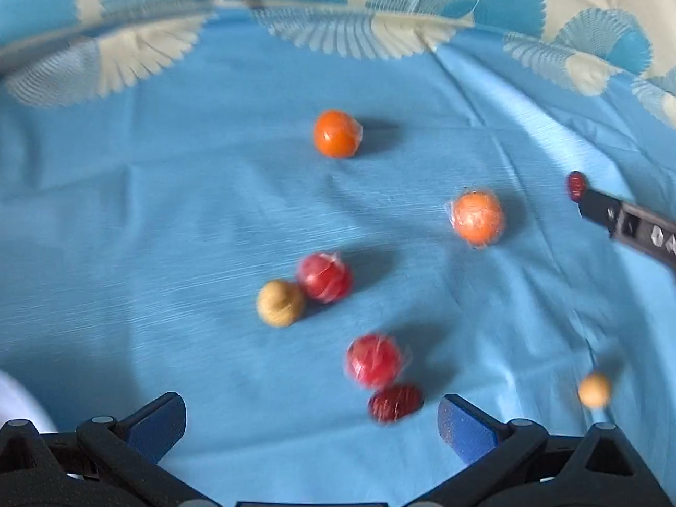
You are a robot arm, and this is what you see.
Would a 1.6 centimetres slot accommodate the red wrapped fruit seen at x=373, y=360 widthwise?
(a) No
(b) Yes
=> (a)
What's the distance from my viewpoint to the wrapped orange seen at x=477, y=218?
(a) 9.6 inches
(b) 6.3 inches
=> (a)
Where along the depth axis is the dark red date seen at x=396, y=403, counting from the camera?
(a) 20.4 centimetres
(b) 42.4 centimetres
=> (a)
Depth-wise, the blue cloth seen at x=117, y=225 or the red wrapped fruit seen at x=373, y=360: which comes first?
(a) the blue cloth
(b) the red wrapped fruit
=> (b)
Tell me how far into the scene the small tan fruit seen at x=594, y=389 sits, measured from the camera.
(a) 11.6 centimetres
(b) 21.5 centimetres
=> (b)
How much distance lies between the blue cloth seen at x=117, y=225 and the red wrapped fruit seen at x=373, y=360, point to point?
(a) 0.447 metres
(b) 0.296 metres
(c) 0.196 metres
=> (c)
